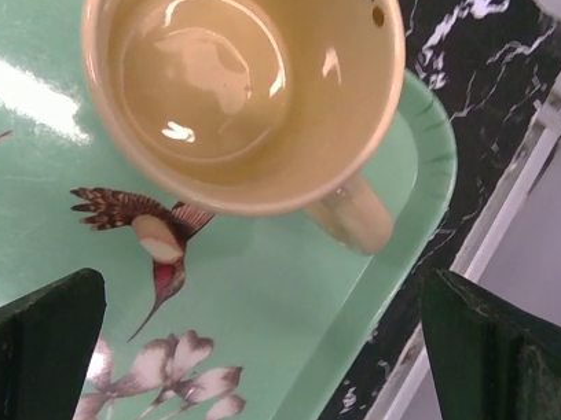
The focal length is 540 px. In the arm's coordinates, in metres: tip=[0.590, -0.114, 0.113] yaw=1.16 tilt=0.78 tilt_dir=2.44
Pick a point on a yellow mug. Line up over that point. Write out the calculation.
Yellow mug: at (242, 48)
Where the gripper would land: (210, 230)
Offset right in the picture ≈ 0.012 m
Offset up in the picture ≈ 0.074 m
Picture right, in the arm's axes = (cos(yaw), sin(yaw)) = (cos(1.16), sin(1.16)) = (0.399, 0.917)
Picture up, in the arm's axes = (-sin(yaw), cos(yaw)) = (-0.917, 0.399)
Move = offset right × picture right + offset up × picture up = 0.012 × (0.399, 0.917) + 0.074 × (-0.917, 0.399) = (-0.063, 0.041) m
New position = tip + move = (0.590, -0.114) + (-0.063, 0.041) = (0.527, -0.073) m
Length of the move = √((-0.063)² + 0.041²) = 0.075 m
Lined up to begin with (within 0.02 m)? 0.075 ≥ 0.02, so no
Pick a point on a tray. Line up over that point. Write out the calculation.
Tray: at (29, 179)
Where the gripper would land: (210, 230)
Offset right in the picture ≈ -0.070 m
Offset up in the picture ≈ 0.022 m
Picture right, in the arm's axes = (cos(yaw), sin(yaw)) = (cos(1.16), sin(1.16)) = (0.399, 0.917)
Picture up, in the arm's axes = (-sin(yaw), cos(yaw)) = (-0.917, 0.399)
Move = offset right × picture right + offset up × picture up = -0.070 × (0.399, 0.917) + 0.022 × (-0.917, 0.399) = (-0.048, -0.055) m
New position = tip + move = (0.590, -0.114) + (-0.048, -0.055) = (0.542, -0.169) m
Length of the move = √((-0.048)² + (-0.055)²) = 0.073 m
Lined up to begin with (within 0.02 m)? 0.073 ≥ 0.02, so no
